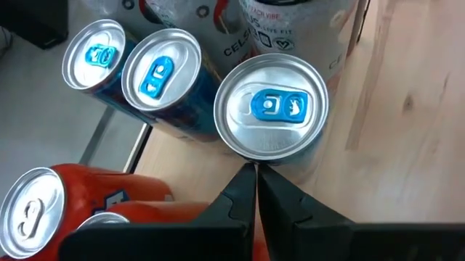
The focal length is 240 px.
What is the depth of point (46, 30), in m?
1.746
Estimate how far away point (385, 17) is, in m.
0.284
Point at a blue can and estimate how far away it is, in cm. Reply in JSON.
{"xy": [170, 79], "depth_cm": 12.8}
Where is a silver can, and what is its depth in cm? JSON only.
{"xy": [270, 114], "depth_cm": 10.3}
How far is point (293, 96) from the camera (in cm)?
10.3
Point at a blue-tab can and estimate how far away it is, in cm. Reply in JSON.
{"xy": [102, 44], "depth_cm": 15.2}
